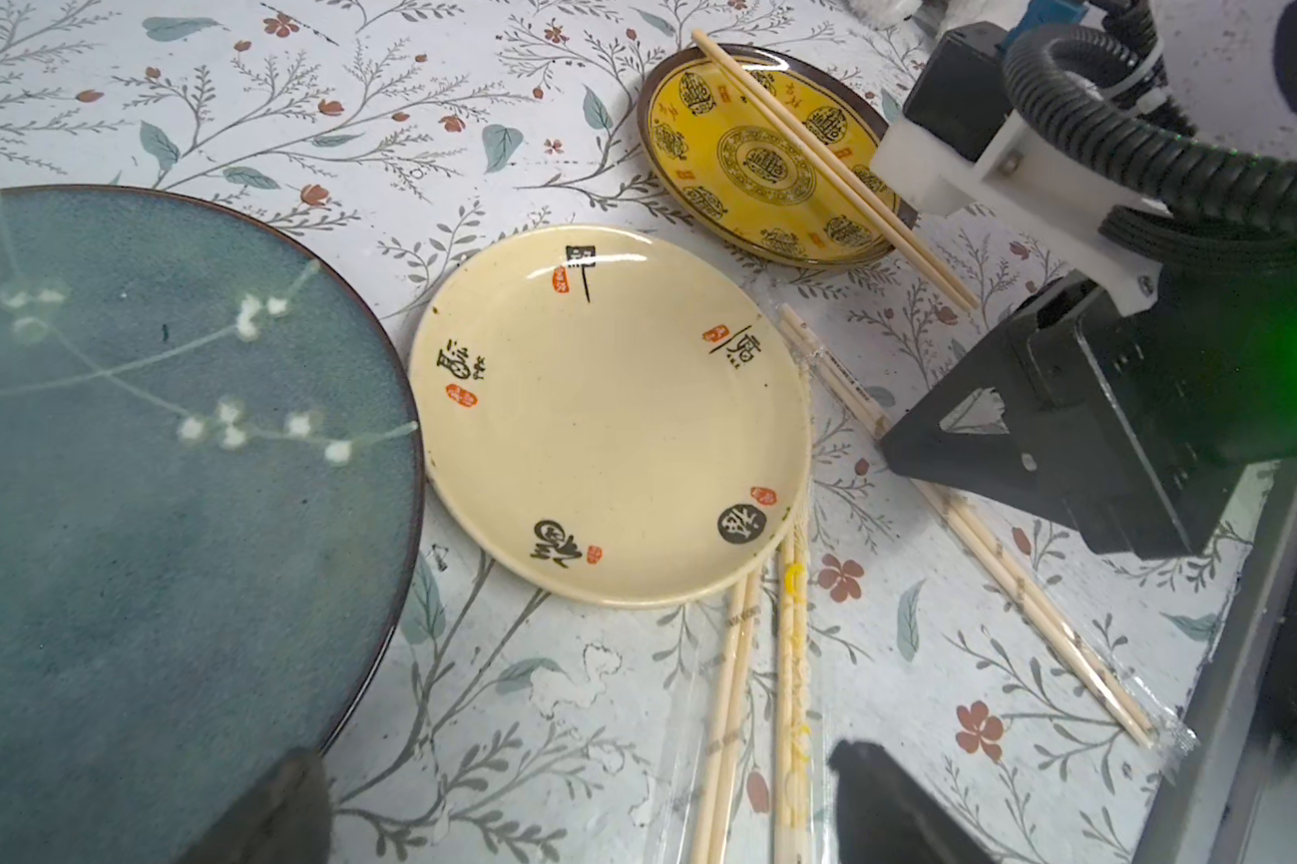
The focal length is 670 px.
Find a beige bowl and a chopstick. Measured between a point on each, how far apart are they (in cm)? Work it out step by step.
Beige bowl: at (610, 394), depth ≈ 25.3 cm
Chopstick: at (876, 212), depth ≈ 31.7 cm
Offset in the image plane ≈ 15.1 cm
Depth offset = 31.7 - 25.3 = 6.4 cm
Total distance = sqrt(offset in the image plane^2 + depth offset^2) = sqrt(15.1^2 + 6.4^2) = 16.4 cm
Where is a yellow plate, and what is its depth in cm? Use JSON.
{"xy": [729, 166], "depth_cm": 34.3}
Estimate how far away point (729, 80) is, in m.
0.371
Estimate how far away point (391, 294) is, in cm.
26.4
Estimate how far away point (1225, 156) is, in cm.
12.4
